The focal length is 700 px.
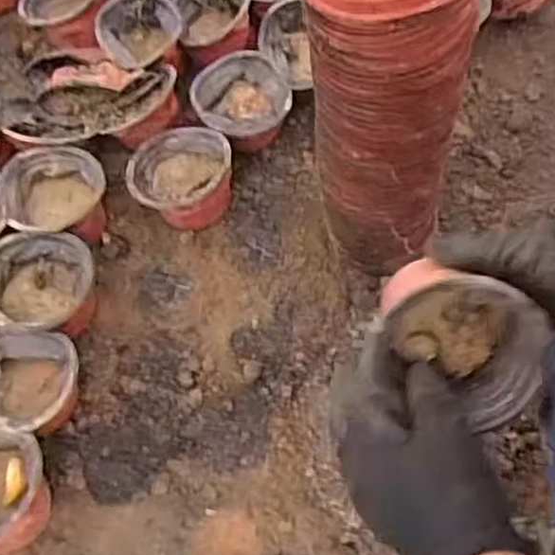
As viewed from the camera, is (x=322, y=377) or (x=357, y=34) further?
(x=322, y=377)

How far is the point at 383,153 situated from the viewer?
1.544 feet

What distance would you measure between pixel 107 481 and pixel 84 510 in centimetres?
2.9

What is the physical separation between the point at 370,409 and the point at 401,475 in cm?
4.3

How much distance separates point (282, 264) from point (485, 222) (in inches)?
7.75

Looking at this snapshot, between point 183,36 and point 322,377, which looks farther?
point 183,36

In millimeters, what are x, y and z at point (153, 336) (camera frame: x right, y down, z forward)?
(-115, 55, 653)

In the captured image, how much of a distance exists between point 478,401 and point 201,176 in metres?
0.381

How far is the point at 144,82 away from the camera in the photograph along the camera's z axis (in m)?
0.731

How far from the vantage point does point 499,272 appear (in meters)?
0.390

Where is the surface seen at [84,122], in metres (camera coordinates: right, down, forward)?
(-0.197, -0.158, 0.723)

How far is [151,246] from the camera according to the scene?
2.287ft

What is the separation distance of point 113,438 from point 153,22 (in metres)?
0.476

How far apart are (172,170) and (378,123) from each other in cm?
30.6

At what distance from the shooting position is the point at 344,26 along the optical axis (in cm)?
38.8

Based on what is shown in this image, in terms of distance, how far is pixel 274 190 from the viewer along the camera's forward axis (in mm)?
711

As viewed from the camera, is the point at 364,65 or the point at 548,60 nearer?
the point at 364,65

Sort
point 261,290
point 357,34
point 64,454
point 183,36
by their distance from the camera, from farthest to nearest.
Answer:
point 183,36
point 261,290
point 64,454
point 357,34

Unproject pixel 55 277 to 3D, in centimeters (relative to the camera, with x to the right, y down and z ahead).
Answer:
(-20.4, 0.0, 65.0)

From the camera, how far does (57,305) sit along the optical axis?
63.8cm

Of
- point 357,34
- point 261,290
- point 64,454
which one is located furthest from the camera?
point 261,290

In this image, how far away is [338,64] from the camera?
416 mm

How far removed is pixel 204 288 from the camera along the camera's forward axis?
67.2 centimetres
